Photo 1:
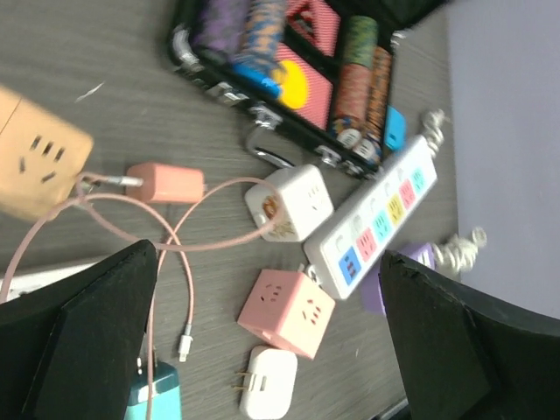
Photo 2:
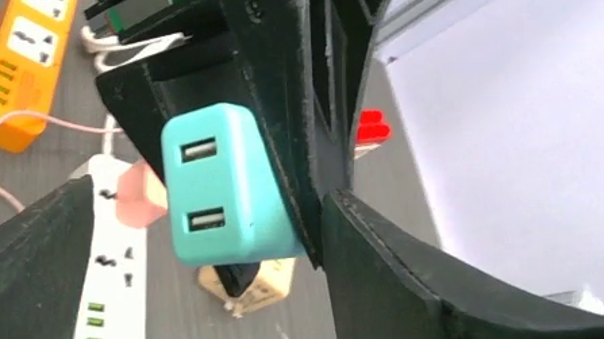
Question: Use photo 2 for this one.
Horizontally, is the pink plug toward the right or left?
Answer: Left.

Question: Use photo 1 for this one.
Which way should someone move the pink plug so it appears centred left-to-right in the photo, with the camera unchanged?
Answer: Right.

